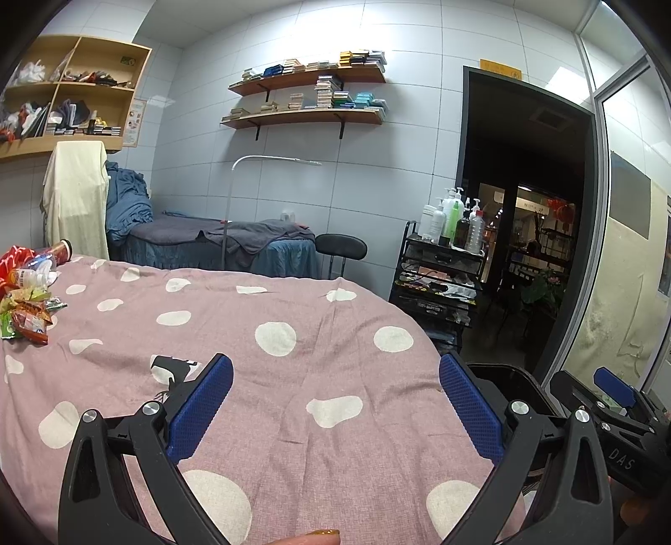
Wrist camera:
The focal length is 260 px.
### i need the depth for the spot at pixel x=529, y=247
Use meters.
3.379

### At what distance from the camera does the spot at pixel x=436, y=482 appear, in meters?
0.152

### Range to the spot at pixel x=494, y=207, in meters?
3.650

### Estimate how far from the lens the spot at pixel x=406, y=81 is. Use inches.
47.8

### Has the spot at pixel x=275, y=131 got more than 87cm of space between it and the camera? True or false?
true

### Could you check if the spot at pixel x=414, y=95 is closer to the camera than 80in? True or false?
true

